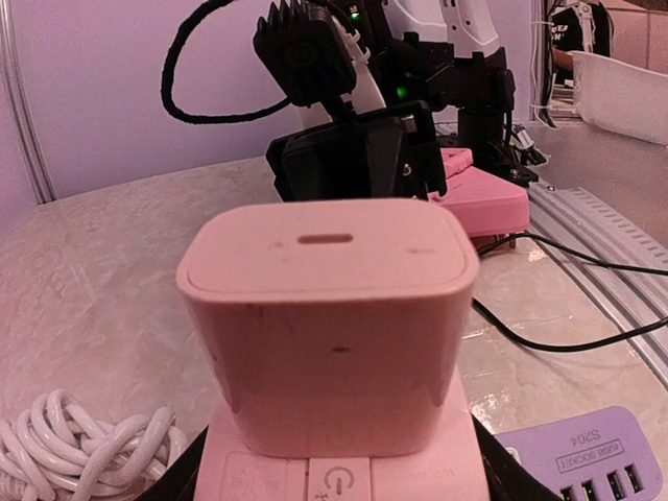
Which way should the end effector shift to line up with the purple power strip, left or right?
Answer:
right
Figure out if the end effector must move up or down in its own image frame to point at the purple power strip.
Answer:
down
